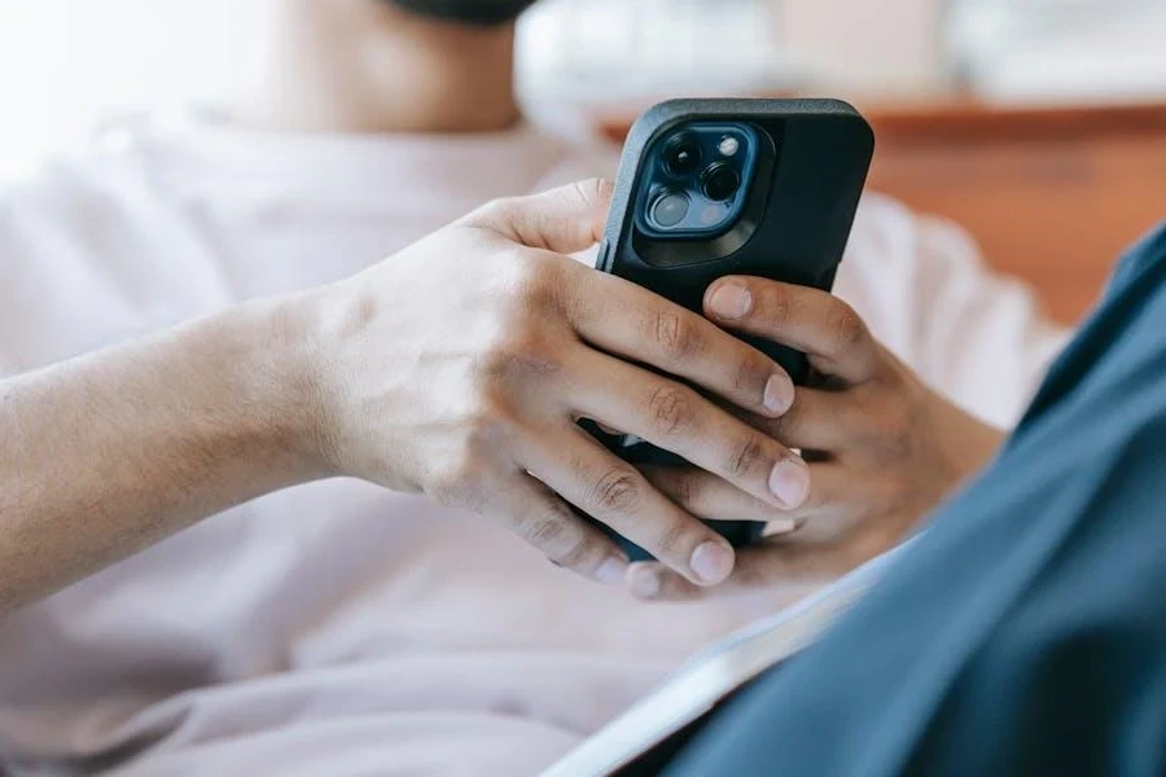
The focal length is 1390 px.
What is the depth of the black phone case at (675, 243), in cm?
52.6
